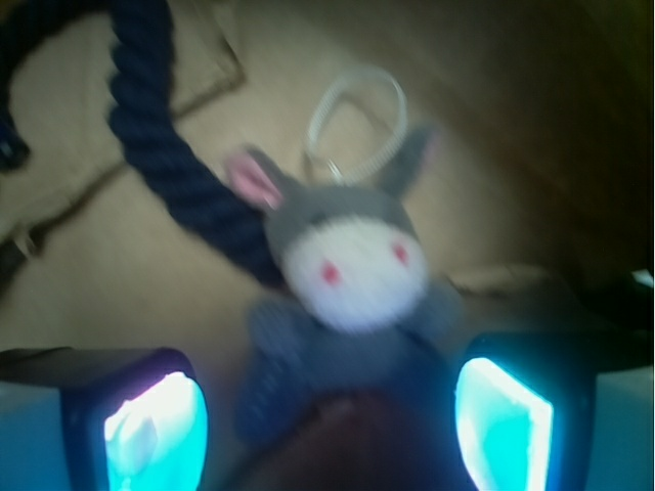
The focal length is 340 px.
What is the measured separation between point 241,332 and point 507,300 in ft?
0.283

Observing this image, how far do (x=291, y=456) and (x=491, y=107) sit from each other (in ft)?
0.414

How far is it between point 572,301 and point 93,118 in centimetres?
17.0

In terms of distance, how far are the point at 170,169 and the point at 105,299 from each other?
48mm

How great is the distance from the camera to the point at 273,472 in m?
0.104

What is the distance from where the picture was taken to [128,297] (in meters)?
0.107

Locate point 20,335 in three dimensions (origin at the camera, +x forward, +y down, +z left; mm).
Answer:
(102, 28, 95)

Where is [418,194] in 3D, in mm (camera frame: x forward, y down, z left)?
(112, -19, -36)

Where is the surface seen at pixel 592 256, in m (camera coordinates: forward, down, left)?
(0.103, 0.002, -0.091)

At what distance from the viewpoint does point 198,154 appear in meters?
0.110

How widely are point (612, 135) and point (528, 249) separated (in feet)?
0.138

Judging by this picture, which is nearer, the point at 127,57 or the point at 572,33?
the point at 572,33

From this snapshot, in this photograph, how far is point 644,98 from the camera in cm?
6.5

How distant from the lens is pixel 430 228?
0.367 feet

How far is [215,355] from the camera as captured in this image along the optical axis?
0.355 feet

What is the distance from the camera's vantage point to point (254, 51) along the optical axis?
112 millimetres

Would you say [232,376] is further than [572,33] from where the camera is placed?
Yes

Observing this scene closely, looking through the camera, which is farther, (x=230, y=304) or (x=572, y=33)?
(x=230, y=304)

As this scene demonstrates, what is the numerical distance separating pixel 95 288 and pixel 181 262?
2.9 cm

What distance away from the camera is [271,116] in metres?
0.112

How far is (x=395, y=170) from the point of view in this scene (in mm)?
108
